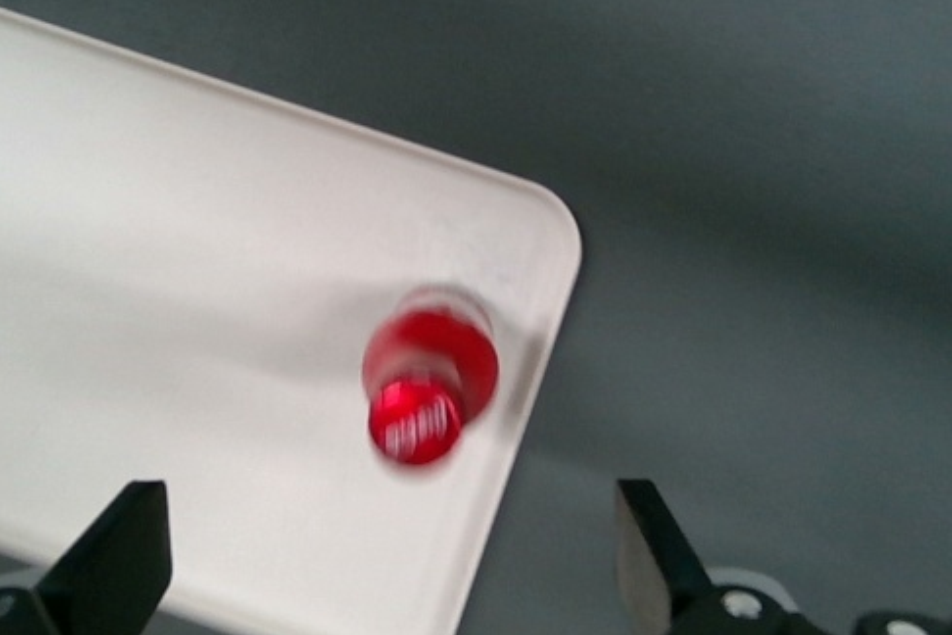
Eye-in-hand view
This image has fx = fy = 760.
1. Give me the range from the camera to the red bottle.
9.7 inches
